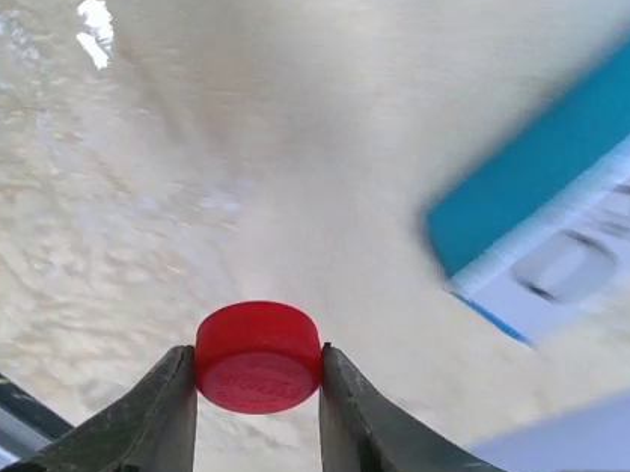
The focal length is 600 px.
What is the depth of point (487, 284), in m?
0.183
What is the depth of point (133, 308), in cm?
22.5
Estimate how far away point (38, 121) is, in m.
0.169
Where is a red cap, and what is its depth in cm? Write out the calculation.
Pixel: (256, 347)
Endpoints: (195, 358), (321, 358)
Apparent size = 321 - 195 = 126 px
Actual size ≈ 2.9 cm
Depth = focal length * actual size / apparent size = 600 * 2.9 / 126 = 13.8 cm
